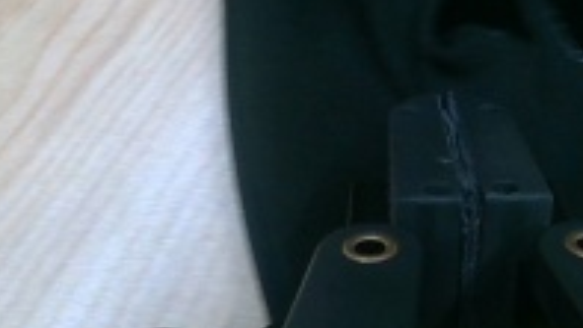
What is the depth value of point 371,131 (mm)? 116 mm
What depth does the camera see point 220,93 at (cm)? 14.7 cm
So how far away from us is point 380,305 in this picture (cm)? 6.6 cm
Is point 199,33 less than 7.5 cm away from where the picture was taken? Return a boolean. False
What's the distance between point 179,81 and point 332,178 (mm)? 58 mm
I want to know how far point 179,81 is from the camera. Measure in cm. 14.9 cm
